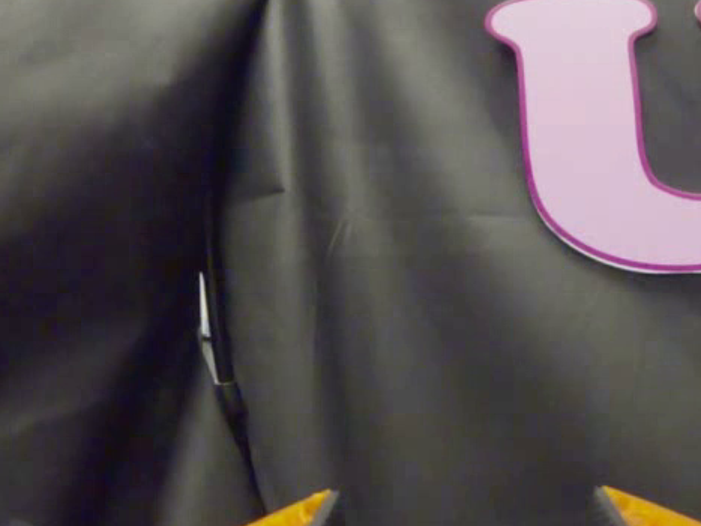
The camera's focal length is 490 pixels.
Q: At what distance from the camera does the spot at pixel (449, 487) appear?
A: Roughly 35.9 centimetres
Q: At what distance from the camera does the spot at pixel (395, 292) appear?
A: Roughly 38.4 centimetres
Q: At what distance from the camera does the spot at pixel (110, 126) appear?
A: Roughly 30.0 centimetres
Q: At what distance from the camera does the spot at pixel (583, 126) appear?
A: Roughly 32.1 centimetres
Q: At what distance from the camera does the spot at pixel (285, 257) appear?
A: Roughly 40.7 centimetres
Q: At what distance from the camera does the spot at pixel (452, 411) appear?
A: Roughly 36.5 centimetres
